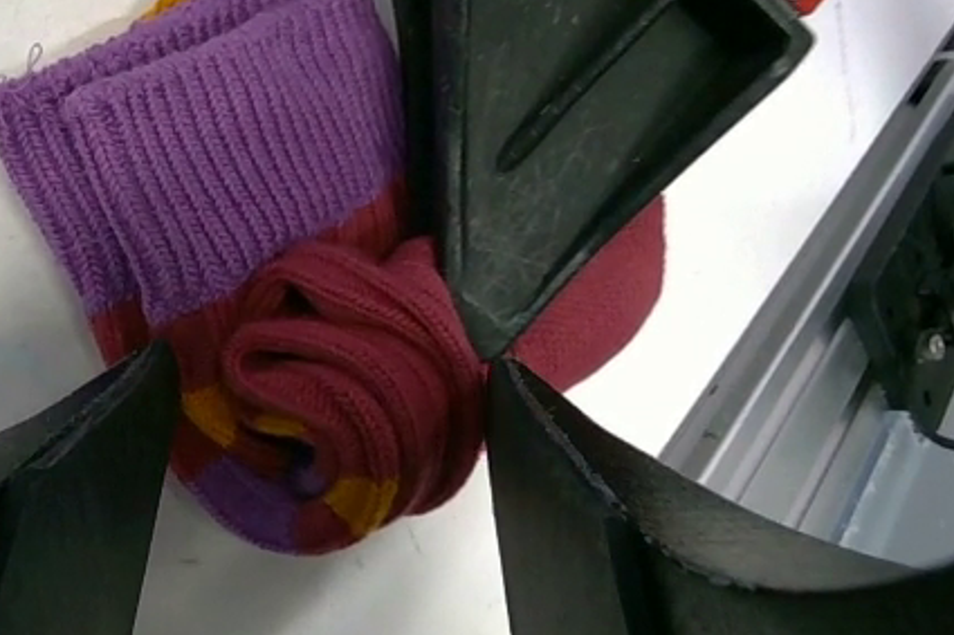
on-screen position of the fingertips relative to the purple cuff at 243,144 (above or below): below
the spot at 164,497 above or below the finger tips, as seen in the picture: below
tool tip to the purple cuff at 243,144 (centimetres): 4.3
